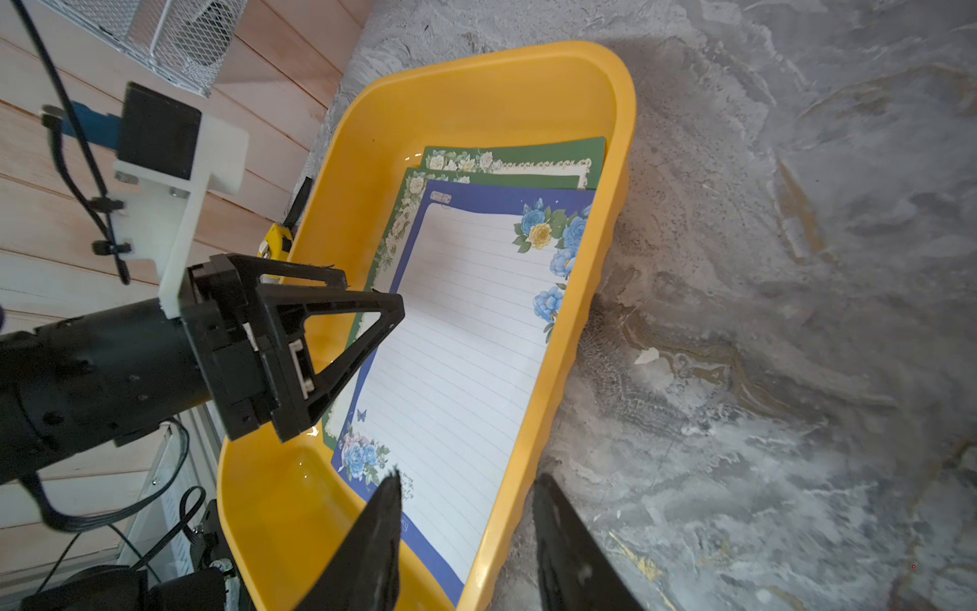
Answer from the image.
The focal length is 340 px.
Compared with the jaws, is the blue rose sheet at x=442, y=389 on the left or the right?
Left
how far ahead of the gripper tips is the blue rose sheet along its axis
136 mm
